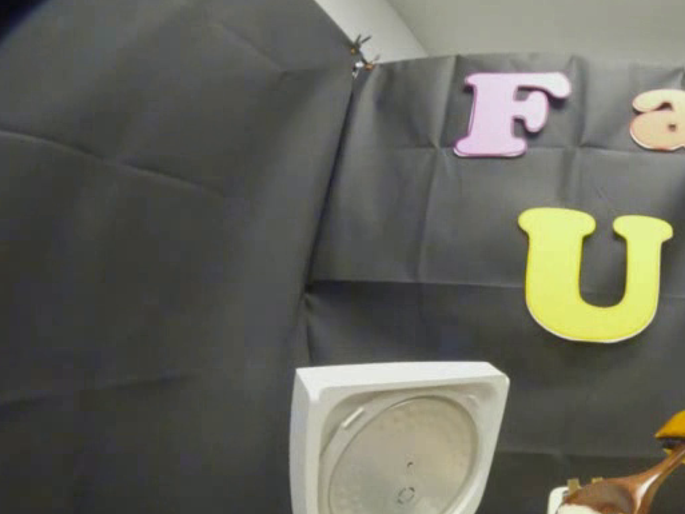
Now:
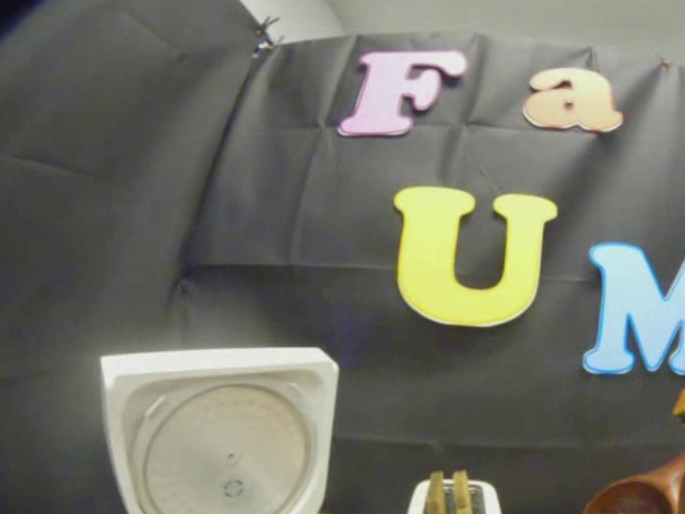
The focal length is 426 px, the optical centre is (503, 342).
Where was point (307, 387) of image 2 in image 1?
[483, 399]
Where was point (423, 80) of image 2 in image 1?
[531, 102]
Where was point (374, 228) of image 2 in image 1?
[500, 248]
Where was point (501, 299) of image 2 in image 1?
[624, 316]
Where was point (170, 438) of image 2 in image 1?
[359, 448]
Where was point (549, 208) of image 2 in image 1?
[665, 229]
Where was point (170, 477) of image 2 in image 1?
[350, 485]
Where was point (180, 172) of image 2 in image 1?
[298, 189]
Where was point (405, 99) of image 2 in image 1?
[516, 121]
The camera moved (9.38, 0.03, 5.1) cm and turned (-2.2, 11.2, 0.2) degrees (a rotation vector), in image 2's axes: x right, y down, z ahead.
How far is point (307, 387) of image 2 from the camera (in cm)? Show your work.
Same point in image 1: (483, 399)
Lens distortion: too large to triangulate
Depth ≈ 43.0 cm
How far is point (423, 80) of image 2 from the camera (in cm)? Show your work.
Same point in image 1: (531, 102)
Lens distortion: too large to triangulate
Depth ≈ 91.5 cm
